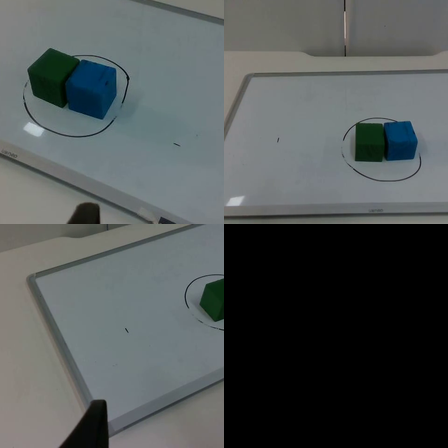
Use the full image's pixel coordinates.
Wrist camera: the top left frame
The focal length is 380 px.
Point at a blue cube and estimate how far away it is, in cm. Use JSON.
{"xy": [92, 89], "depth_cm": 46.1}
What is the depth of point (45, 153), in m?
0.462
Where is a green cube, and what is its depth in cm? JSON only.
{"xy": [52, 75], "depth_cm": 47.7}
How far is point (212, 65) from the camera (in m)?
0.570
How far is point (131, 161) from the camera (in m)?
0.456
